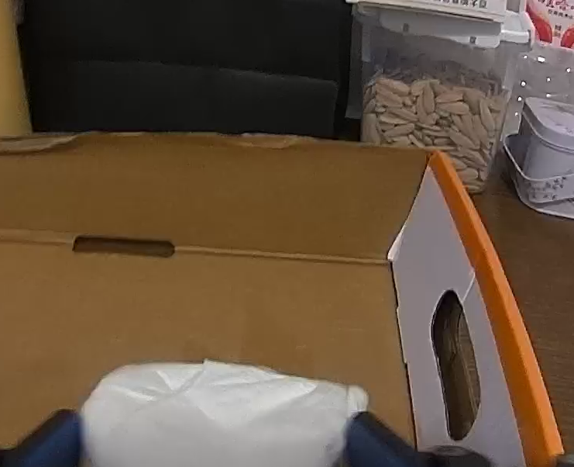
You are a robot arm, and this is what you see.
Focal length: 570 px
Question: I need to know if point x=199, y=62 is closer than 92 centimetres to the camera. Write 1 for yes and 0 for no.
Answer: 1

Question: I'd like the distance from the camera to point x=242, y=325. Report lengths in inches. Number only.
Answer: 10.5

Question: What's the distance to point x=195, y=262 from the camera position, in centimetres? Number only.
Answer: 30.5

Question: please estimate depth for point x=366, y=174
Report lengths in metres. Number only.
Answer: 0.285

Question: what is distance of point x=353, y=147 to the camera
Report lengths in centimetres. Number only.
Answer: 27.7

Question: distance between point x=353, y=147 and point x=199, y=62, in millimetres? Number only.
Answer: 182

